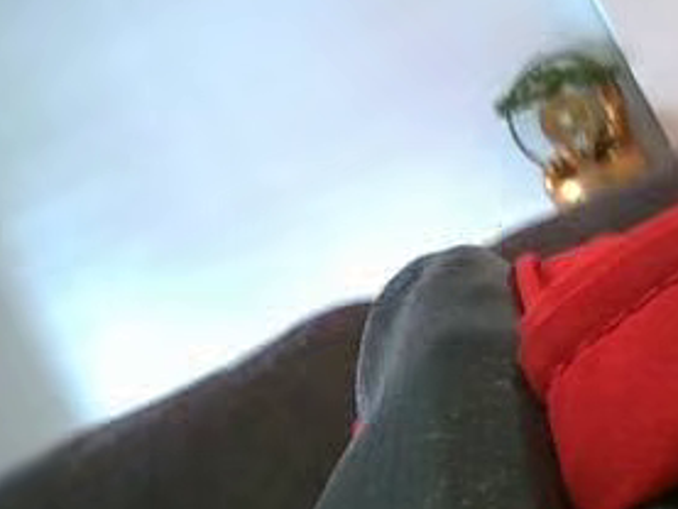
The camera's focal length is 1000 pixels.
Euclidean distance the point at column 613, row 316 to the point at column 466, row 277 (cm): 2.3
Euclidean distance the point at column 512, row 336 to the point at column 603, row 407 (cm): 1.1
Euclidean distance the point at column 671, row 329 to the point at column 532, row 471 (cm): 1.2
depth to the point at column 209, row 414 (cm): 84.6
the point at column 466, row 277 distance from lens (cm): 8.4
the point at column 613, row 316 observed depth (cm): 6.2
